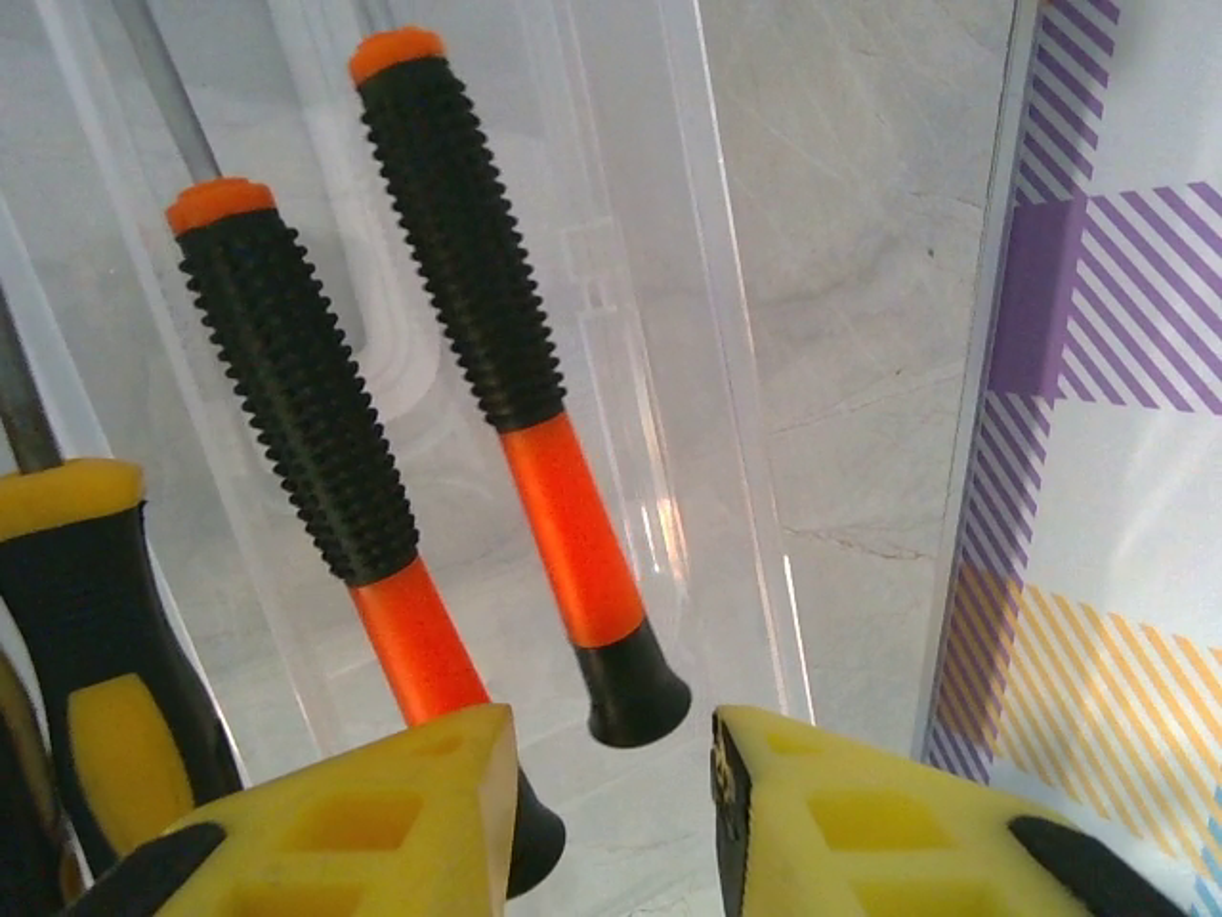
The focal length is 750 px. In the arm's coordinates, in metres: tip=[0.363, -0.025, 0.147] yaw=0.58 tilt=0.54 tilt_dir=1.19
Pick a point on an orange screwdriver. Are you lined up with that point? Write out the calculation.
Orange screwdriver: pixel (518, 383)
Where the gripper would land: (574, 702)
Offset right in the image ≈ -0.007 m
Offset up in the image ≈ 0.044 m
Image right, in the arm's axes = (cos(yaw), sin(yaw)) = (cos(0.58), sin(0.58)) = (0.836, 0.548)
Image up, in the arm's axes = (-sin(yaw), cos(yaw)) = (-0.548, 0.836)
Move = offset right · image right + offset up · image up = -0.007 · (0.836, 0.548) + 0.044 · (-0.548, 0.836) = (-0.030, 0.033) m
Target = tip + move = (0.363, -0.025) + (-0.030, 0.033) = (0.333, 0.008) m
Length of the move = √((-0.030)² + 0.033²) = 0.045 m
Lined up (within 0.02 m)? 0.045 ≥ 0.02, so no
